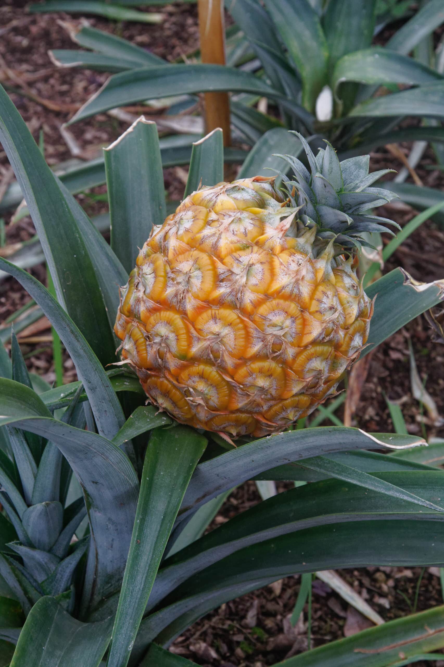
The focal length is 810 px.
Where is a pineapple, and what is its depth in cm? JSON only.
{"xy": [253, 298], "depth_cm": 46.6}
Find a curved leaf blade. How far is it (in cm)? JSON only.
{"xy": [274, 456], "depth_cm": 44.1}
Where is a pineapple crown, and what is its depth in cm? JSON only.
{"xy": [337, 195], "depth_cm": 48.6}
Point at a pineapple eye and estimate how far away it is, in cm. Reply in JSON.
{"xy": [280, 320], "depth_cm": 46.7}
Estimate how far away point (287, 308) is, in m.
0.468
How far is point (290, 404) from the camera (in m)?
0.493
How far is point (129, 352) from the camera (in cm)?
49.6
